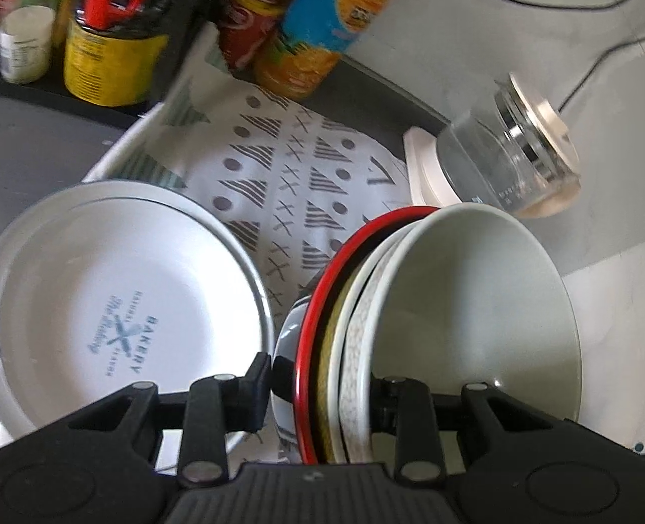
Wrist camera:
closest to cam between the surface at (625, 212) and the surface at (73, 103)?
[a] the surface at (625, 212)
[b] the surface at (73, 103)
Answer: [b] the surface at (73, 103)
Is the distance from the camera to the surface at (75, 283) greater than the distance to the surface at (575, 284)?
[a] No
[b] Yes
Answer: [a] No
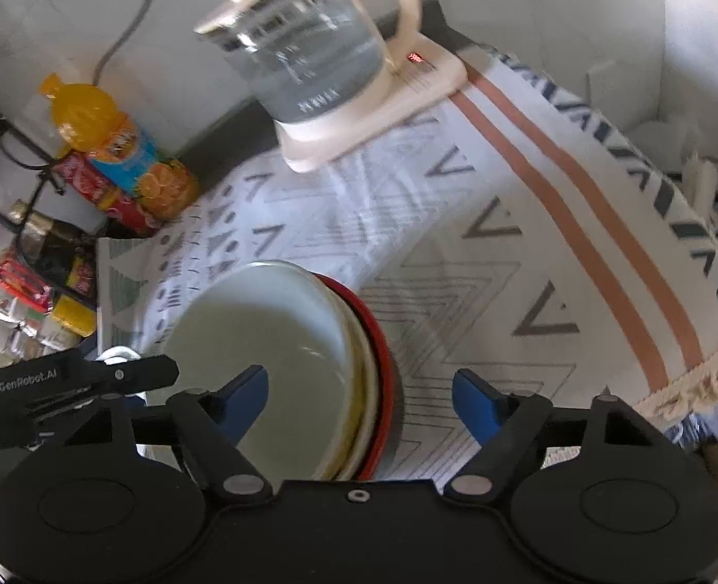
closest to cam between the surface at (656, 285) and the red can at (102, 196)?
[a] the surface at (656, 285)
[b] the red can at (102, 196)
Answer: [a] the surface at (656, 285)
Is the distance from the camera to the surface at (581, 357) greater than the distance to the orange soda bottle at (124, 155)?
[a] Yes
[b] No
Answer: [b] No
